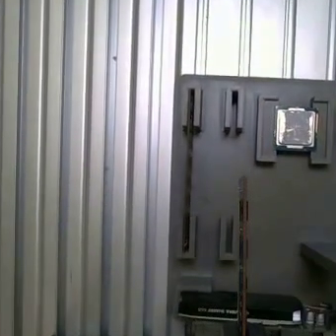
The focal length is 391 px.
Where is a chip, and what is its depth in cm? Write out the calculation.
Pixel: (298, 130)
Edges: (297, 107), (297, 151)
Apparent size = 151 - 107 = 44 px
Real size ≈ 3.6 cm
Distance from the camera = focal length × real size / apparent size = 391 × 3.6 / 44 = 32.0 cm
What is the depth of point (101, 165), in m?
0.347
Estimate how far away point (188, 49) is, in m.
0.343
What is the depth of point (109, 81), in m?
0.344
